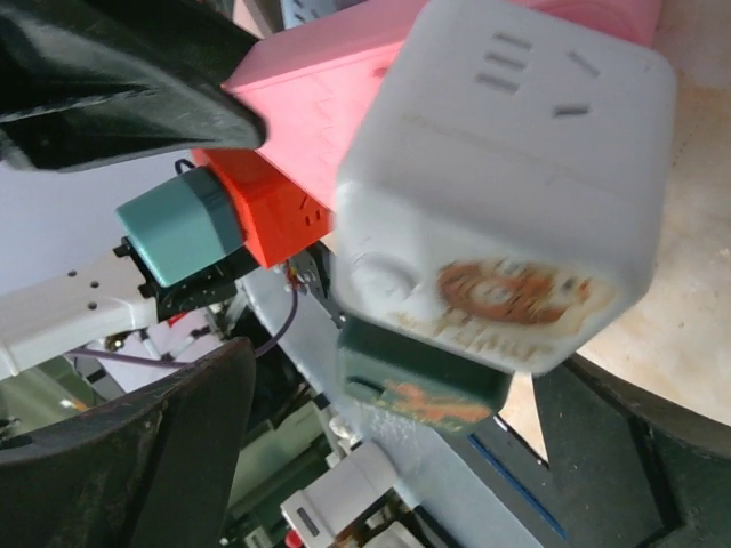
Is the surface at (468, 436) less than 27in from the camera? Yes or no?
Yes.
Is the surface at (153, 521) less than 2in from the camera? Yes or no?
No.
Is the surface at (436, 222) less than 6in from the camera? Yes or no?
Yes.
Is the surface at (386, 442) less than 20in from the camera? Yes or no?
No.
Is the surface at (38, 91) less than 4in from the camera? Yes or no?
No.
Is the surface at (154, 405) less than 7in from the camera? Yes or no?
Yes.
